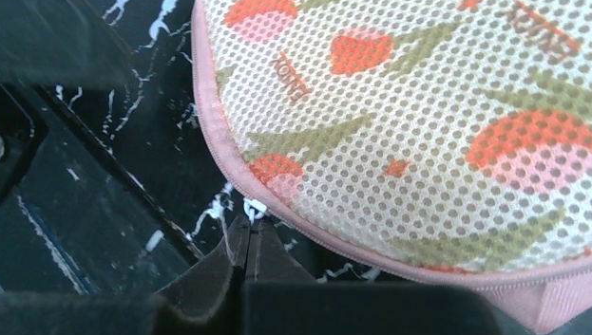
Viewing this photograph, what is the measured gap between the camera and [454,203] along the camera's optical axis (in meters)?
0.114

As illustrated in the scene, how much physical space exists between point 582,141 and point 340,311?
103 mm

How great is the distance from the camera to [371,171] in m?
0.123

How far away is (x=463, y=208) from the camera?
0.113 m

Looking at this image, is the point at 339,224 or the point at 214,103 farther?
the point at 214,103

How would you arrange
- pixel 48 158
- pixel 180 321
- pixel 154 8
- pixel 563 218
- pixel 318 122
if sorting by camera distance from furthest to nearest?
pixel 48 158, pixel 154 8, pixel 318 122, pixel 563 218, pixel 180 321

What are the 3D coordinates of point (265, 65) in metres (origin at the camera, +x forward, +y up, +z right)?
(0.149, 0.037, -0.011)

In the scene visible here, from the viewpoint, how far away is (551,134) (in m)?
0.110

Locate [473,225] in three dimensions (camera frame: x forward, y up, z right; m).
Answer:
(0.112, -0.015, 0.047)

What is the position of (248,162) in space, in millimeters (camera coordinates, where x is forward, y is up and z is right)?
(137, 2, -16)

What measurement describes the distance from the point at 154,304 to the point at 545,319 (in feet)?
0.431

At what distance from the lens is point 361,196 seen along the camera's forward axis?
0.402ft

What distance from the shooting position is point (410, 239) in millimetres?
116

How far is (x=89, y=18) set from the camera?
0.109 metres

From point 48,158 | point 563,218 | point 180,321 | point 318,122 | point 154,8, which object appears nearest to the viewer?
point 180,321

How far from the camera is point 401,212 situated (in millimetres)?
117

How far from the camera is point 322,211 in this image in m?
0.124

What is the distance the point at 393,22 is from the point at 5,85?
0.274 metres

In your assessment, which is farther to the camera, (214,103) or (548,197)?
(214,103)

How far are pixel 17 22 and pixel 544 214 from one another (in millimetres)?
143

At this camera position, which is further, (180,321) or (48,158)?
(48,158)

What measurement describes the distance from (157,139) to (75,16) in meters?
0.121

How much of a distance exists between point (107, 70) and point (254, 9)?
6.6 centimetres
